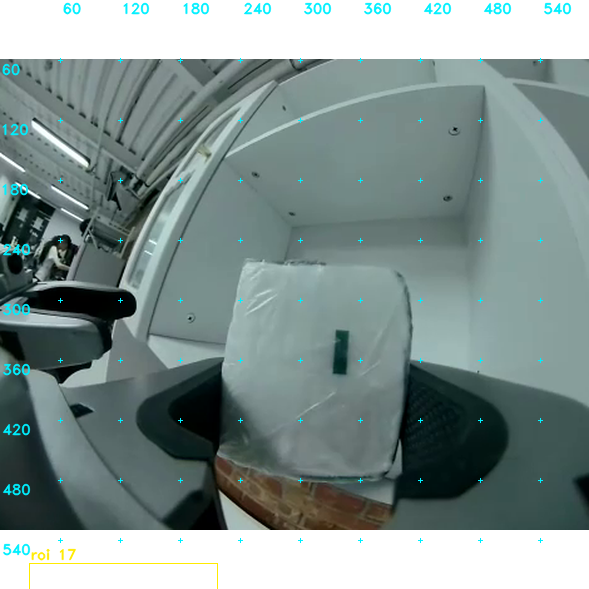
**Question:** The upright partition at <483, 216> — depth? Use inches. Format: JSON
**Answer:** {"value_in": 6.2}

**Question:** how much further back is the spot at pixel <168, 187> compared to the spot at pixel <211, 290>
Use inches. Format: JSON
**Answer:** {"value_in": 3.7}

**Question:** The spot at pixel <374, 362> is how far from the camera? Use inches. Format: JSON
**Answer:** {"value_in": 2.6}

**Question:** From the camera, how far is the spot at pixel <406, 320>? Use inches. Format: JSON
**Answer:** {"value_in": 2.7}

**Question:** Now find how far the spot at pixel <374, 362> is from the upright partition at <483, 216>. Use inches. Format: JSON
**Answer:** {"value_in": 10.1}

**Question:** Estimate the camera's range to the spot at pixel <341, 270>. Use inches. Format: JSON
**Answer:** {"value_in": 3.0}

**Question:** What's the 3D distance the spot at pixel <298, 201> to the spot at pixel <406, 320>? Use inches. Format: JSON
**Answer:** {"value_in": 14.0}

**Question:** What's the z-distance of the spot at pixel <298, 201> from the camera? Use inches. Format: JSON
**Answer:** {"value_in": 14.1}

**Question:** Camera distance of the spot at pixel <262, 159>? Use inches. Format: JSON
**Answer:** {"value_in": 10.6}

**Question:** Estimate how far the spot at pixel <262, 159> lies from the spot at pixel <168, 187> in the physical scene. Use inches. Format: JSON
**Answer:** {"value_in": 12.5}

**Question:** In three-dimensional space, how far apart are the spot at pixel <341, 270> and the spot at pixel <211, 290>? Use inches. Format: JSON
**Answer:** {"value_in": 11.3}

